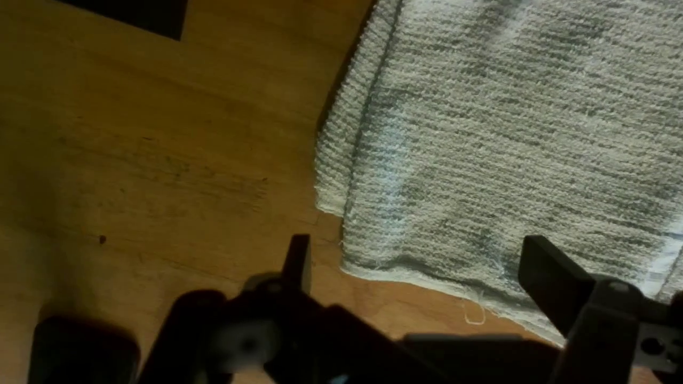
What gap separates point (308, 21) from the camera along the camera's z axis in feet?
0.748

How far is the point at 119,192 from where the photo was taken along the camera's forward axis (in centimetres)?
26.2

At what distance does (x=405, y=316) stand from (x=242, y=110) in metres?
0.170

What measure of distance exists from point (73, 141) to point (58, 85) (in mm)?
35

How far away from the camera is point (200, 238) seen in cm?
26.3

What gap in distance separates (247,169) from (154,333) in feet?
0.469

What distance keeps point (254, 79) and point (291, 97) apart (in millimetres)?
25

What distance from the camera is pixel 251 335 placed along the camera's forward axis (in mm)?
112

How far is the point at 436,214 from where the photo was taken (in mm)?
231

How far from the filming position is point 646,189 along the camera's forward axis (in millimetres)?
217

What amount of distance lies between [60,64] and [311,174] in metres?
0.173

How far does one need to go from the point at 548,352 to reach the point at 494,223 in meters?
0.144

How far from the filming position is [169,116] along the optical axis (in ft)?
0.811

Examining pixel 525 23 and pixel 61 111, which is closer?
pixel 525 23

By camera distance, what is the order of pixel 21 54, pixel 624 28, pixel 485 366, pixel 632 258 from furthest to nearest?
pixel 21 54, pixel 632 258, pixel 624 28, pixel 485 366

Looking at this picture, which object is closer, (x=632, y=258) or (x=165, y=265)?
(x=632, y=258)

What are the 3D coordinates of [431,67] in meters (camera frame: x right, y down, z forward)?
(0.048, -0.069, 0.214)

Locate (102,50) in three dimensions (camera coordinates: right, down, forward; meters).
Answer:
(-0.149, -0.089, 0.243)

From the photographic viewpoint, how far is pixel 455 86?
21.5 centimetres

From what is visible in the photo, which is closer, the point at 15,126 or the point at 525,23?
the point at 525,23

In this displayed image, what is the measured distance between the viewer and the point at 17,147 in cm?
26.1

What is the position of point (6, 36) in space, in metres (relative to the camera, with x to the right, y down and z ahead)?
(-0.211, -0.099, 0.246)

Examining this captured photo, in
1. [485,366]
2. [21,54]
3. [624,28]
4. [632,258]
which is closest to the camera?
[485,366]
